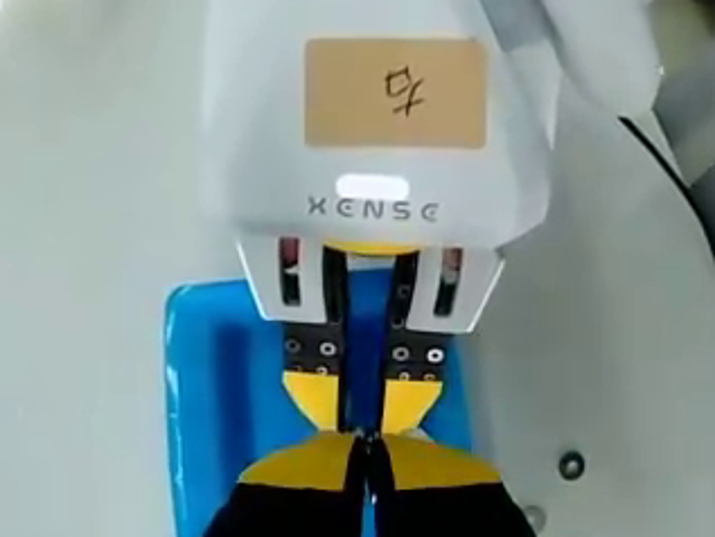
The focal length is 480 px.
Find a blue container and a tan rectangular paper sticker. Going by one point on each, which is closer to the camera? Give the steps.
Blue container: at (233, 416), depth ≈ 21.6 cm
Tan rectangular paper sticker: at (380, 93), depth ≈ 6.4 cm
Depths: 6.4 < 21.6
Closer: tan rectangular paper sticker
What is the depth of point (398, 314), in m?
0.16
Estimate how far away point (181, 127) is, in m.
0.29
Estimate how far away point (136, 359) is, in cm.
22.8
